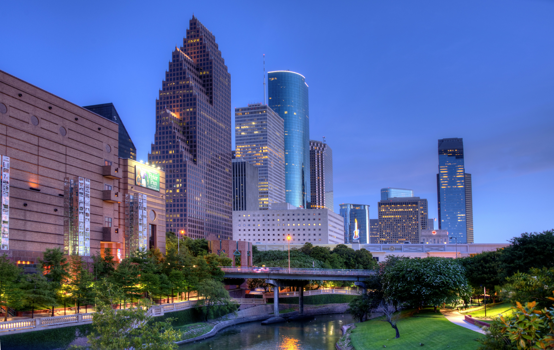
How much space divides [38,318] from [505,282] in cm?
6301

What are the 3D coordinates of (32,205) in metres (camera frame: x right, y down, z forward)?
(-40.28, 5.08, 73.38)

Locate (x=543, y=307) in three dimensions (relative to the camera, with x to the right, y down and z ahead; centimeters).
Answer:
(1341, 667, 2241)

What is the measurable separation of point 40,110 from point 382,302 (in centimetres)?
6698

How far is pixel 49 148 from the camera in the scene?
3076 inches

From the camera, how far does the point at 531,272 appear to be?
42125 mm

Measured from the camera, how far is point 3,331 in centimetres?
4819

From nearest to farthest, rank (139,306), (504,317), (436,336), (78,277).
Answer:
(504,317), (139,306), (436,336), (78,277)

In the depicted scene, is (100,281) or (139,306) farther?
(100,281)

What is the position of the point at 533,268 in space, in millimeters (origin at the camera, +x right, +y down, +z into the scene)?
(15631, 5715, 27219)

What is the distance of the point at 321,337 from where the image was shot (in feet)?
254

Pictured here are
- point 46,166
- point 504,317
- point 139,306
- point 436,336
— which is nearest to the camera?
point 504,317

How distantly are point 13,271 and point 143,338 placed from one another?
26.9 m

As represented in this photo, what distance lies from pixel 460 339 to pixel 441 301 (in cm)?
2133

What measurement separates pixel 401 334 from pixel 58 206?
6066 centimetres

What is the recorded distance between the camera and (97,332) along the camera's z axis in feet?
184

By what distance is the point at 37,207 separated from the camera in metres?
74.4

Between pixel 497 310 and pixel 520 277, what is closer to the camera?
pixel 520 277

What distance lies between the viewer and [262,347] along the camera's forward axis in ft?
221

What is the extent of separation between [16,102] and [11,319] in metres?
35.7

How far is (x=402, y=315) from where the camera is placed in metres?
74.2

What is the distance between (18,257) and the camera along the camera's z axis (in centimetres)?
6900

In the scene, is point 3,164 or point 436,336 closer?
point 436,336
